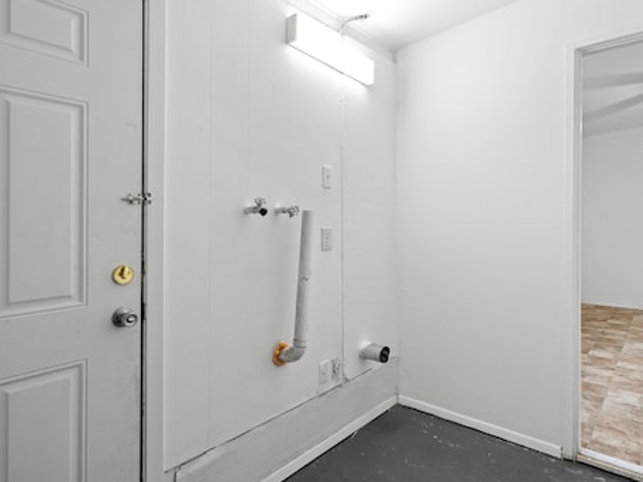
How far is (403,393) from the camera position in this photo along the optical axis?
2656mm

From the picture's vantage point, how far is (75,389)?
135 cm

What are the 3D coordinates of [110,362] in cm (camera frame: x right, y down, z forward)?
(-69, 40, 141)

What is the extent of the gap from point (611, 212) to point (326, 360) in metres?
5.11

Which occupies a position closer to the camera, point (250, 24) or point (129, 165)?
point (129, 165)

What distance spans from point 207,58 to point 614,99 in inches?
164

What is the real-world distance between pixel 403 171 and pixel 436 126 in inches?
13.7

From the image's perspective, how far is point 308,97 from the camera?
2026 millimetres

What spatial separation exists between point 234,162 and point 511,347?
5.60 feet

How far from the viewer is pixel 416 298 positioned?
257 cm

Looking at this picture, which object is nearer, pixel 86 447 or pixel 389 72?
pixel 86 447

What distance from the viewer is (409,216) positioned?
2581mm

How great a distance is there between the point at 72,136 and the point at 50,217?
0.26m

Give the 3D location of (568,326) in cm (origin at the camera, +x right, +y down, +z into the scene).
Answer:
(122, 42, 194)

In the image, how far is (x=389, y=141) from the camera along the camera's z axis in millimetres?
2576

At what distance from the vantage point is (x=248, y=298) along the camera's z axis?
1808mm

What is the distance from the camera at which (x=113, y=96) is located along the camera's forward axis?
1.38 meters

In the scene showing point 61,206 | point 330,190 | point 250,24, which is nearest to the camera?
point 61,206

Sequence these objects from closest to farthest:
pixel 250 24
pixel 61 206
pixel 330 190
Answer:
pixel 61 206 → pixel 250 24 → pixel 330 190

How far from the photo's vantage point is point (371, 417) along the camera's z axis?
2.47m

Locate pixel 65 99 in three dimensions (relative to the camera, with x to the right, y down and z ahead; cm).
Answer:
(-77, -43, 128)

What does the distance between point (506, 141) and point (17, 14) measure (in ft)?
6.82

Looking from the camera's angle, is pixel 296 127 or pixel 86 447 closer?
pixel 86 447
